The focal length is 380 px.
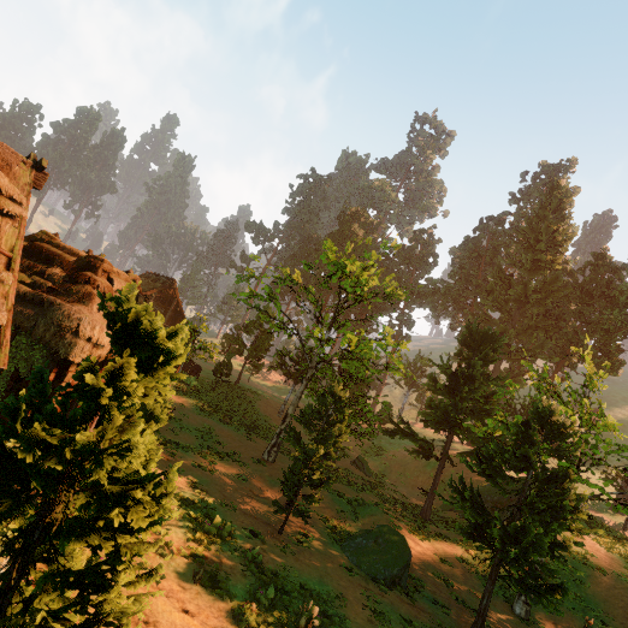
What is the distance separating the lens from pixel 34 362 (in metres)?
12.6

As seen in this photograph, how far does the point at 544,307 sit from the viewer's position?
4404cm

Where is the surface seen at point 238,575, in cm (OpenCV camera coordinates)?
(-221, 759, 1116)

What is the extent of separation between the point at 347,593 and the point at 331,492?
826 centimetres

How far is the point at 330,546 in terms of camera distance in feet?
52.4

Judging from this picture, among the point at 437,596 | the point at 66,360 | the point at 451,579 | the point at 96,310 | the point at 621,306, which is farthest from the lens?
the point at 621,306

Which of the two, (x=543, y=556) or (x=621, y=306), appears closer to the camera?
(x=543, y=556)

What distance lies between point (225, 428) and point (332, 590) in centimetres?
1345

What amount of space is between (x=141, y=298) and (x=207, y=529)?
10127 mm

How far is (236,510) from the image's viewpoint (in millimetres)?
15154

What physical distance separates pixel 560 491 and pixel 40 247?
20.4 m

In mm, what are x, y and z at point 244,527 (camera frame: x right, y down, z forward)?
(-2571, 7837, 14118)

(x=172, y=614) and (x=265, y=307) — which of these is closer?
(x=172, y=614)

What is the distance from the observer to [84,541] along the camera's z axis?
4.04 m

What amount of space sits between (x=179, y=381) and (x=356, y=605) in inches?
843

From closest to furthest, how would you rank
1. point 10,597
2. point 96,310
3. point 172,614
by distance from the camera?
point 10,597 → point 172,614 → point 96,310

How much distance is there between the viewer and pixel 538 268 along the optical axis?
145 ft

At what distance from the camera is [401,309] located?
59768 millimetres

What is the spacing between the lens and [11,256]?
8.93 metres

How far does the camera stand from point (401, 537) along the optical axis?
672 inches

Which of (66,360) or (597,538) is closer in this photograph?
(66,360)

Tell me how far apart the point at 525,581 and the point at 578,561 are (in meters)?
11.1

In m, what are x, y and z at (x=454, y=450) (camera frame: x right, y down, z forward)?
(13.25, 13.00, 37.60)
